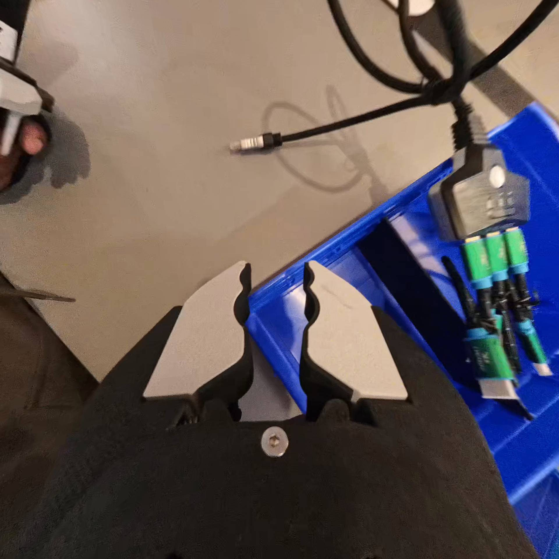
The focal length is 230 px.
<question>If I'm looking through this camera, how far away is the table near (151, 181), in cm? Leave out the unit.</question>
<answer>27.4</answer>
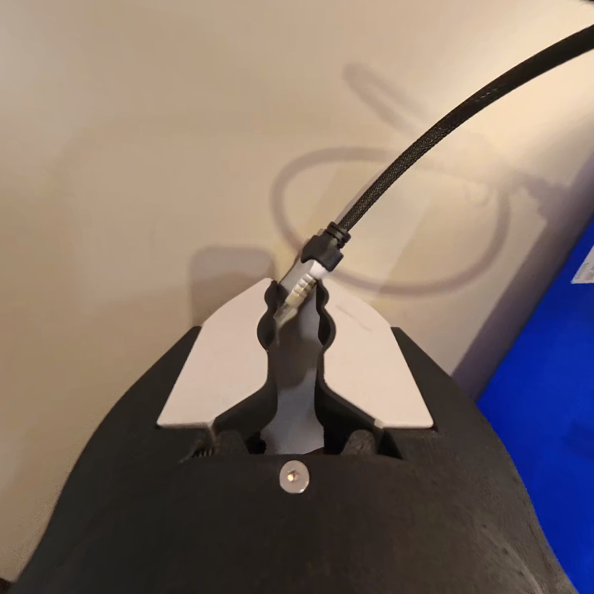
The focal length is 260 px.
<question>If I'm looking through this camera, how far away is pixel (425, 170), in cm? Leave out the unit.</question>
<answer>15.0</answer>
